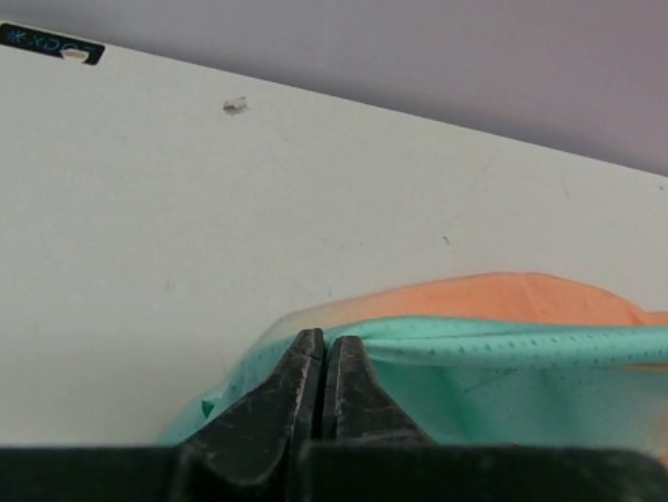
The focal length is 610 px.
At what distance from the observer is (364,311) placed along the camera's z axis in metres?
0.546

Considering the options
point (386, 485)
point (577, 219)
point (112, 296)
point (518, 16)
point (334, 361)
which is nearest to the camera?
point (386, 485)

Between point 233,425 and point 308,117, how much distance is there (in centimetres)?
61.4

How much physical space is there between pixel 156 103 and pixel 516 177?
1.309ft

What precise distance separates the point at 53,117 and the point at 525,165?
505 mm

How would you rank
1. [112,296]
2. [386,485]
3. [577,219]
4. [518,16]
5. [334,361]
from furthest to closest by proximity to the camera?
[577,219] → [518,16] → [112,296] → [334,361] → [386,485]

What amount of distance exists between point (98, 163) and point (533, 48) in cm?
44.8

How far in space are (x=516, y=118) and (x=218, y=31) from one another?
1.130ft

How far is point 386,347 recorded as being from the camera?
0.550 ft

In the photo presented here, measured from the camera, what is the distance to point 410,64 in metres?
0.661

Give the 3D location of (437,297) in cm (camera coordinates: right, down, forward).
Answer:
(9.6, 4.4, 56.4)

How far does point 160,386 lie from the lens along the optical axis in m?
0.480

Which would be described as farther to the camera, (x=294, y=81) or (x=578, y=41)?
(x=294, y=81)

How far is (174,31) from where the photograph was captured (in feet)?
2.186

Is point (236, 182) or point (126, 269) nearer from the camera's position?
point (126, 269)

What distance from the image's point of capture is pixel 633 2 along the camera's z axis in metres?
0.569

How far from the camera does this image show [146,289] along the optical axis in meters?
0.526

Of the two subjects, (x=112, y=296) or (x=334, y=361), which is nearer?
(x=334, y=361)

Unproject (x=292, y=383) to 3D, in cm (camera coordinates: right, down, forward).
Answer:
(-0.7, 2.3, 10.7)

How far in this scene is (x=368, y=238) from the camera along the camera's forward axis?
0.600 meters

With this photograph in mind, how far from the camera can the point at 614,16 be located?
583 mm

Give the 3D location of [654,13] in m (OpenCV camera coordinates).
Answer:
(0.305, -0.225, 0.575)

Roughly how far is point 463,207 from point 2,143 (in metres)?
0.456
